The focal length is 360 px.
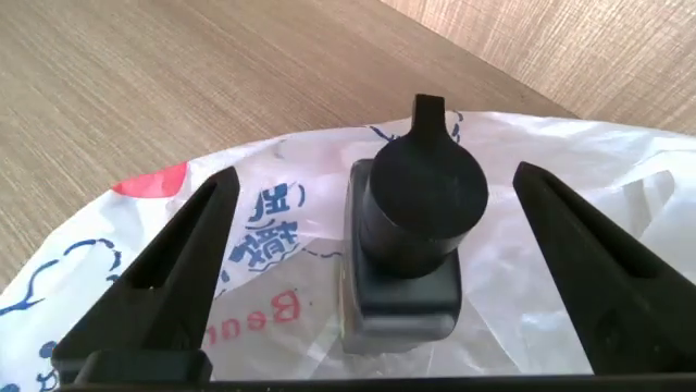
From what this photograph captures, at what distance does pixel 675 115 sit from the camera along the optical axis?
0.804 ft

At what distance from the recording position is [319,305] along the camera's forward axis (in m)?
0.20

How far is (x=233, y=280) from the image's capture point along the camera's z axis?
202 millimetres

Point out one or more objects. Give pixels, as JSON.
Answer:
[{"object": "bag", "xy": [116, 234]}, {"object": "dark bottle", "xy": [405, 271]}]

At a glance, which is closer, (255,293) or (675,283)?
(675,283)

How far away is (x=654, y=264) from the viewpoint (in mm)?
76

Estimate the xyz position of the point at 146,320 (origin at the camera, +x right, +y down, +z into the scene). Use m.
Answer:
(-0.038, 0.024, 0.067)

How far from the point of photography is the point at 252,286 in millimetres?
205

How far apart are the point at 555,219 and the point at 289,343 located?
0.15 meters

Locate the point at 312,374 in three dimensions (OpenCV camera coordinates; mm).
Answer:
(-18, 95, 186)

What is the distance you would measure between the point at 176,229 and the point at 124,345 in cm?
3.1

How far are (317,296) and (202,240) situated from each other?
0.13 m

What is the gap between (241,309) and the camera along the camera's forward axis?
0.653 ft

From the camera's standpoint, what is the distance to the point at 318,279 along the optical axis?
21.0 cm

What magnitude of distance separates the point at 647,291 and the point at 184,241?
10.2 cm

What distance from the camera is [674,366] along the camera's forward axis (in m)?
0.06

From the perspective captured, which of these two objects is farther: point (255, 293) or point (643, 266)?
point (255, 293)

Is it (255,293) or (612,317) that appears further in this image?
(255,293)
